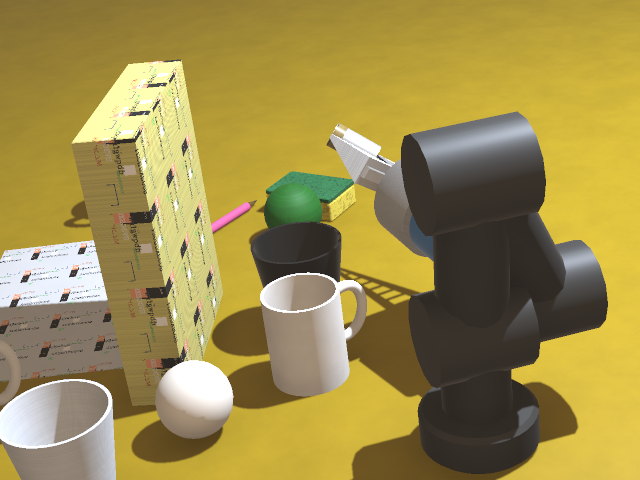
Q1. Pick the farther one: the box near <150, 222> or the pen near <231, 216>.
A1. the pen

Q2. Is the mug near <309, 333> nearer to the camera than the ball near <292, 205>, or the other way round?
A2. the mug

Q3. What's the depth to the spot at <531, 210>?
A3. 78.9 cm

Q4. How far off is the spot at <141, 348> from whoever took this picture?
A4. 99.3 cm

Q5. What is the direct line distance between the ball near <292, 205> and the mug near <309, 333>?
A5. 29.6 cm

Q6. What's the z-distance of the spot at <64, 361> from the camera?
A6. 110.8 cm

